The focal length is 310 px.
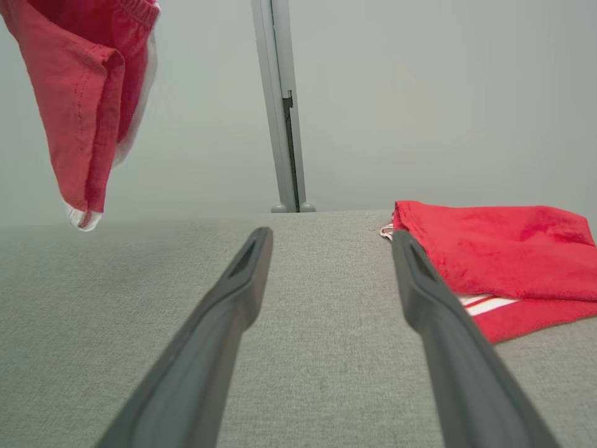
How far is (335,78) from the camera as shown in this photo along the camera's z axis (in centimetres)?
59.2

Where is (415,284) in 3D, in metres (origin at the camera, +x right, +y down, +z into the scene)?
(0.032, 0.016, 0.079)

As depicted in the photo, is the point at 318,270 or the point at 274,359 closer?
the point at 274,359

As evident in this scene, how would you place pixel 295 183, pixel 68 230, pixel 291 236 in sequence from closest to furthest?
pixel 291 236 < pixel 68 230 < pixel 295 183

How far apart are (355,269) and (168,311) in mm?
176

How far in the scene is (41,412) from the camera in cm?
21.5

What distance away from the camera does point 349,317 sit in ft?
0.817

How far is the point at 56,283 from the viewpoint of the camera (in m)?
0.343

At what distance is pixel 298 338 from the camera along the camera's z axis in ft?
0.782

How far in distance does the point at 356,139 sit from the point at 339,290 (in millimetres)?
450

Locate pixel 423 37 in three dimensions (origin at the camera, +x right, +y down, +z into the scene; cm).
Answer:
(23.1, -35.0, 52.9)

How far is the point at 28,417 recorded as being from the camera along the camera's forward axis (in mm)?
213

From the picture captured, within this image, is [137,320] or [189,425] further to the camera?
[137,320]

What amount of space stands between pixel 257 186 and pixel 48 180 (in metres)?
0.535

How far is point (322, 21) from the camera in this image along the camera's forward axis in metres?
0.548

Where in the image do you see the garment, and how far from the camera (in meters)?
(89,93), 0.232 meters

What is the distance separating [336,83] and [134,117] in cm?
43.6

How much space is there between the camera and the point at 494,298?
23.5 centimetres

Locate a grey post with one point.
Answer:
(277,106)
